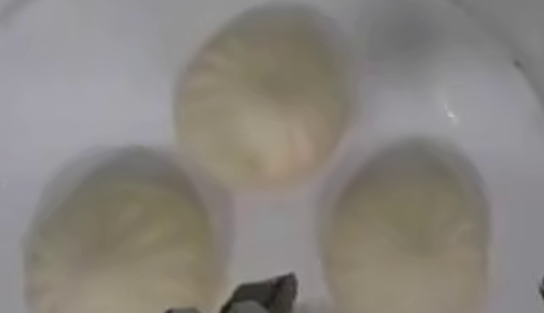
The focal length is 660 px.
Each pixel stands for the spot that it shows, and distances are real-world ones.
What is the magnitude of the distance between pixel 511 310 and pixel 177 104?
0.628 ft

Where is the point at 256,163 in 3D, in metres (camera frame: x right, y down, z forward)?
(-0.006, 0.003, 0.310)

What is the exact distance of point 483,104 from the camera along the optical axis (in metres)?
0.312

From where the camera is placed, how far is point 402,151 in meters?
0.324

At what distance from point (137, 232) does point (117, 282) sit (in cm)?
2.2

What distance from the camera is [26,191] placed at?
318 millimetres

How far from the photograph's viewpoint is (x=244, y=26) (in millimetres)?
321

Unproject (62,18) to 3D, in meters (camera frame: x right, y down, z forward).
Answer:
(-0.092, -0.062, 0.313)

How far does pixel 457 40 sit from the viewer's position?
31.1 centimetres

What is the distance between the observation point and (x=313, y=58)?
317mm

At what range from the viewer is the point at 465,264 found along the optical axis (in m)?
0.317

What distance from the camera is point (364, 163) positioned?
32.5cm

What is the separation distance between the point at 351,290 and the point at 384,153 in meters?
0.069

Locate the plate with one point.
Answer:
[48, 96]

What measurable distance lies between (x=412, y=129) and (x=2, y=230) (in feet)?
0.633
